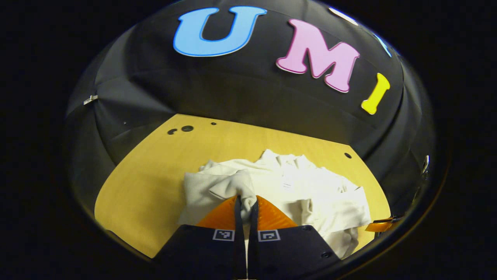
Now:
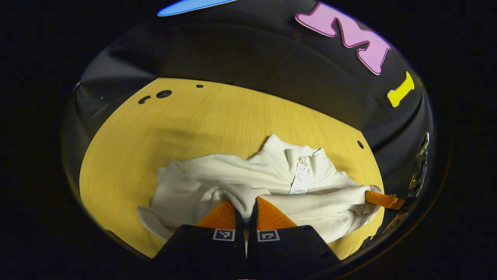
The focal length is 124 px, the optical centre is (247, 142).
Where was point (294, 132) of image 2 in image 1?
[286, 152]
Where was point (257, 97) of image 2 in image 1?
[257, 131]
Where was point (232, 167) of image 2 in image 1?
[245, 171]
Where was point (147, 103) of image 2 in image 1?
[176, 133]
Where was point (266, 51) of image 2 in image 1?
[260, 96]
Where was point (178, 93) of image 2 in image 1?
[199, 128]
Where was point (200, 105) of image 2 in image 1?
[218, 137]
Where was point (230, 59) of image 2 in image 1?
[236, 104]
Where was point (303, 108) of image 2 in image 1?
[293, 135]
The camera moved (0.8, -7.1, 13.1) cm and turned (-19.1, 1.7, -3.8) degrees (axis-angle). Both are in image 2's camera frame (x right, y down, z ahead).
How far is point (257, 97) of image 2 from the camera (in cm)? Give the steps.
Same point in image 1: (257, 131)
Lens distortion: too large to triangulate
Estimated depth ~ 39.9 cm
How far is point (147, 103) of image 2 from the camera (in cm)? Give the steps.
Same point in image 1: (176, 133)
Lens distortion: too large to triangulate
Estimated depth ~ 27.1 cm
